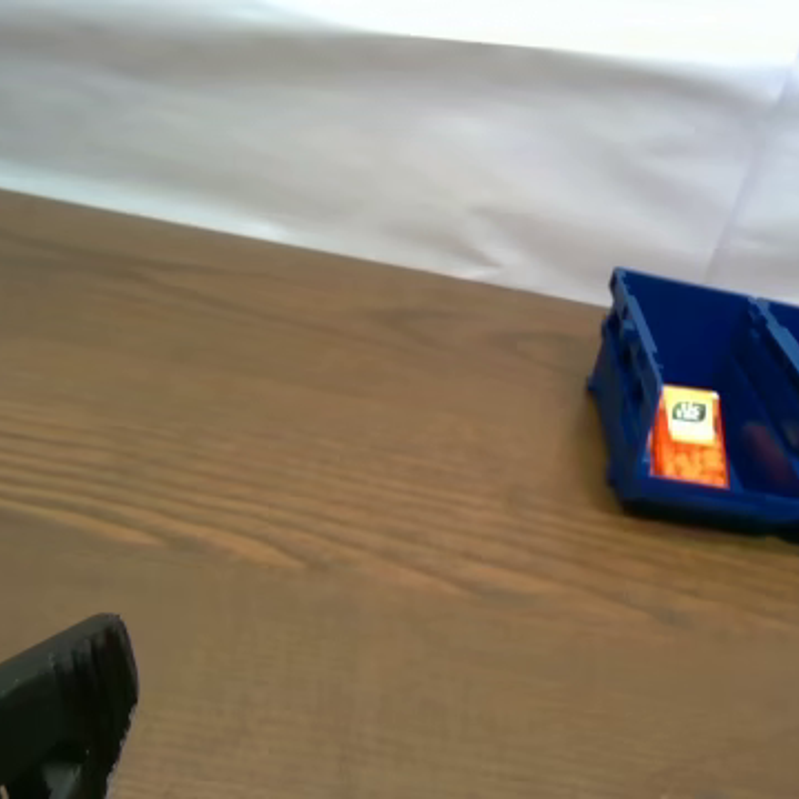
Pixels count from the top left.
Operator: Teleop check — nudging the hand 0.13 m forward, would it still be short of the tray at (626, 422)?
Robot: yes
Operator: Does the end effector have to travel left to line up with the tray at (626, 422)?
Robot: no
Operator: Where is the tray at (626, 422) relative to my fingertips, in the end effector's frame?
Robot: 0.071 m to the right; 0.115 m down; 0.287 m forward
